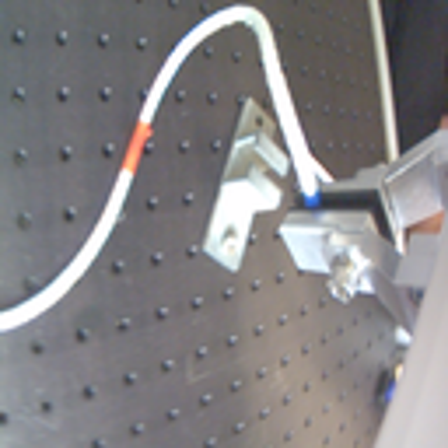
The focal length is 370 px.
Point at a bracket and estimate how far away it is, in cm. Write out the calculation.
Location: (246, 176)
Edges: (221, 179), (281, 197)
Size in pixels = √((281 - 221)² + (197 - 179)²) = 63 px
Real size ≈ 4.0 cm
Distance from the camera = focal length · real size / size in pixels = 370 · 4.0 / 63 = 23.5 cm
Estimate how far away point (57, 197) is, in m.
0.182
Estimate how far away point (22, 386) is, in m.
0.166
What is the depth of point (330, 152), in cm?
31.7
